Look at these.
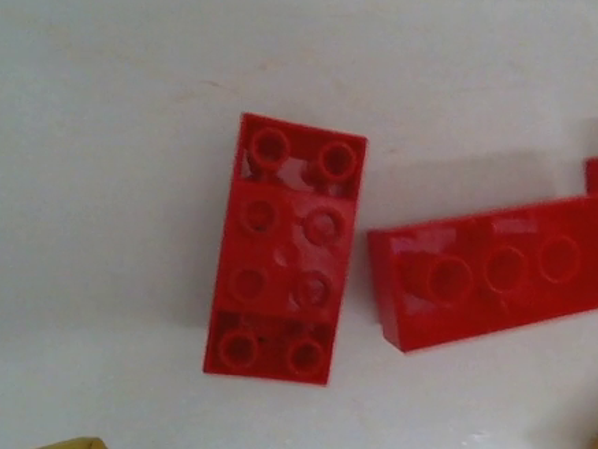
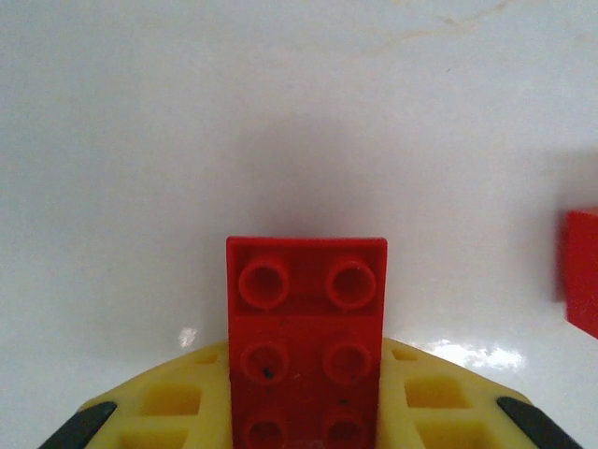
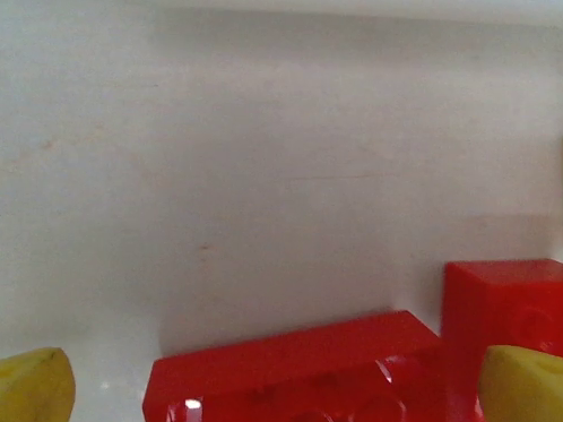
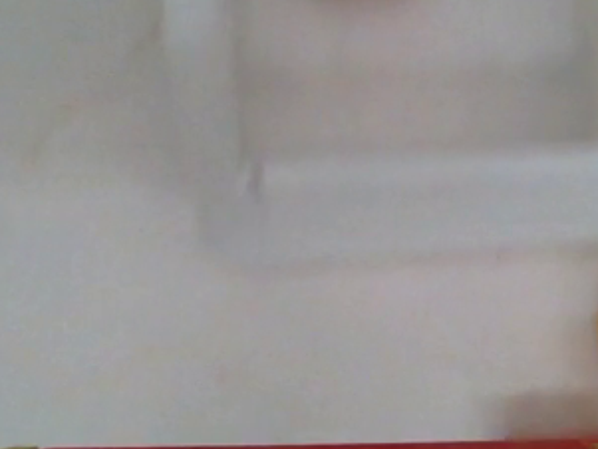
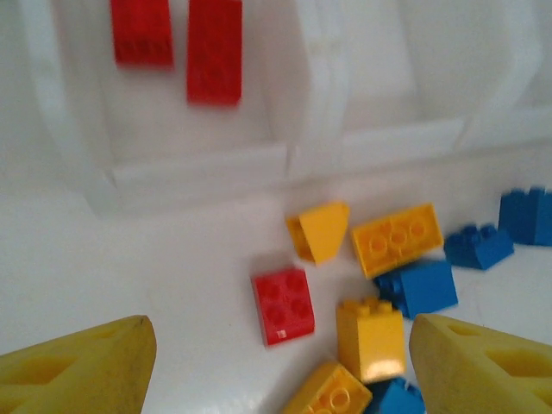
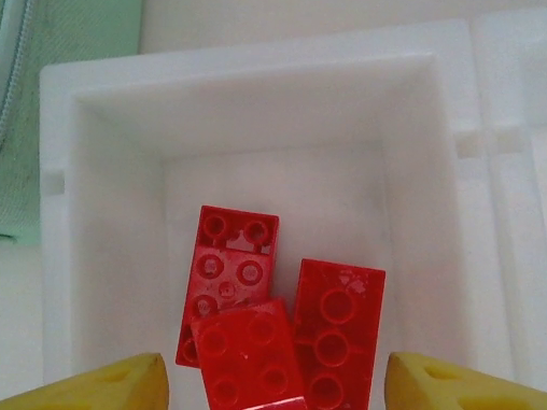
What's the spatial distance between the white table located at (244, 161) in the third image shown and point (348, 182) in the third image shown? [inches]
From the white table located at (244, 161) in the third image shown to point (348, 182) in the third image shown it is 1.0 inches.
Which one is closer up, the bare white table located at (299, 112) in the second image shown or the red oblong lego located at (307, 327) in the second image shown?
Comparing the bare white table located at (299, 112) in the second image shown with the red oblong lego located at (307, 327) in the second image shown, the nearer to the camera is the red oblong lego.
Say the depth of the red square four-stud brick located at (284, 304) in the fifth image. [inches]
The camera is separated from the red square four-stud brick located at (284, 304) in the fifth image by 8.1 inches.
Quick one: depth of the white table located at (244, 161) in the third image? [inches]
The distance between the lens and the white table located at (244, 161) in the third image is 4.1 inches.
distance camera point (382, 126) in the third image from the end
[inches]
Point (382, 126) in the third image from the end appears at a camera distance of 8.7 inches.
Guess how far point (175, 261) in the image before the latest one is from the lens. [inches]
In camera coordinates, point (175, 261) in the image before the latest one has a depth of 8.2 inches.
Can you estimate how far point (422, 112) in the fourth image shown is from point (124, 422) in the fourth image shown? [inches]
Measured point to point, point (124, 422) in the fourth image shown and point (422, 112) in the fourth image shown are 4.7 inches apart.
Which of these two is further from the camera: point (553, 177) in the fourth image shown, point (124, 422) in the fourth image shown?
Of point (553, 177) in the fourth image shown and point (124, 422) in the fourth image shown, the one farther from the camera is point (124, 422) in the fourth image shown.
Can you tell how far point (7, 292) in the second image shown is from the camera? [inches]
As far as I can tell, point (7, 292) in the second image shown is 4.0 inches from the camera.
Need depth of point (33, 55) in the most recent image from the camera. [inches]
Relative to the camera, point (33, 55) in the most recent image sits at a depth of 4.9 inches.
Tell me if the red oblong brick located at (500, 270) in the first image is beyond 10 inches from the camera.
no
